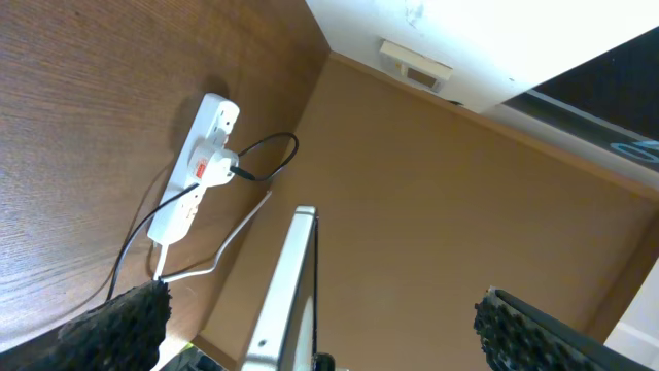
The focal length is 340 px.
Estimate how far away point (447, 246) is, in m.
0.74
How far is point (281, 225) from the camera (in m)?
0.82
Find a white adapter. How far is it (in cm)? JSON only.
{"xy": [204, 161], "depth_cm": 39.4}
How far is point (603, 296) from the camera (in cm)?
68.3
